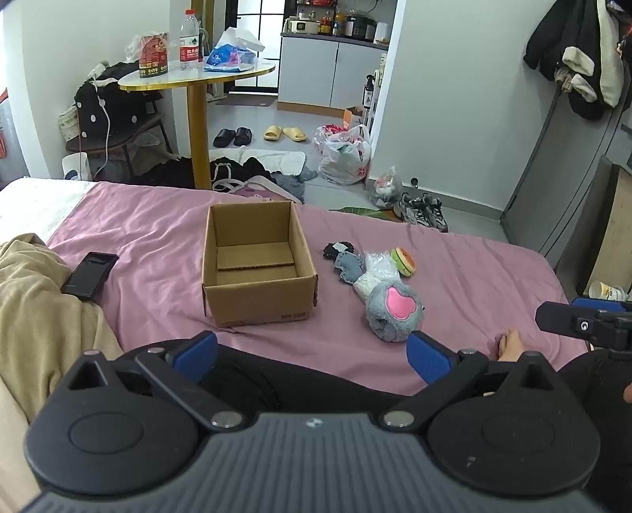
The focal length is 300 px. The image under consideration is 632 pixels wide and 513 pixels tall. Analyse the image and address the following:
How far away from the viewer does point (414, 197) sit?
140.9 centimetres

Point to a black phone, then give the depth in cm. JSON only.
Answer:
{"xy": [90, 275], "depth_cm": 42.1}

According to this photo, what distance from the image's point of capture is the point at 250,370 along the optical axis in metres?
0.207

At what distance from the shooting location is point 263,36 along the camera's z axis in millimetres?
2279

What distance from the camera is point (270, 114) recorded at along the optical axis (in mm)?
2336

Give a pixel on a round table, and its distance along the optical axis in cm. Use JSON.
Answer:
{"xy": [197, 77], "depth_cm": 63.9}

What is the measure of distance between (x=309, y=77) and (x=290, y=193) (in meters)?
1.444

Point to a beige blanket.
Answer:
(34, 300)

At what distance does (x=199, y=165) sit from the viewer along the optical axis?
1.064 meters

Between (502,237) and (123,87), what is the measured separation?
190.7cm

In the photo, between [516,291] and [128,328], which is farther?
[516,291]

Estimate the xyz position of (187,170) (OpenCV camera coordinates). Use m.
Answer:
(-0.592, -0.436, 1.250)

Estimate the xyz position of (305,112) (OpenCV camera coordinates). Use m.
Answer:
(-0.071, -1.364, 2.411)

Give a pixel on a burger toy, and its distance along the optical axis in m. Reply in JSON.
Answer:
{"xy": [403, 262], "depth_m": 0.519}

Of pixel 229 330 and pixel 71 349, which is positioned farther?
pixel 229 330

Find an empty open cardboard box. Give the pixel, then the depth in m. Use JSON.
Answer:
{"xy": [252, 260], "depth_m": 0.520}

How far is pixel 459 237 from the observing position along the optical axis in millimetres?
634

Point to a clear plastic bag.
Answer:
(380, 262)

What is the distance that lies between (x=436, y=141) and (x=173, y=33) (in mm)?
1285

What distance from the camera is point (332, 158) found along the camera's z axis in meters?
1.477

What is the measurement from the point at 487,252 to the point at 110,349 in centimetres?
75.7

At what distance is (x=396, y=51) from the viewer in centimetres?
103.6

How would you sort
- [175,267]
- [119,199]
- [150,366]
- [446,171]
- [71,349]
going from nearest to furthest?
[150,366]
[71,349]
[175,267]
[119,199]
[446,171]
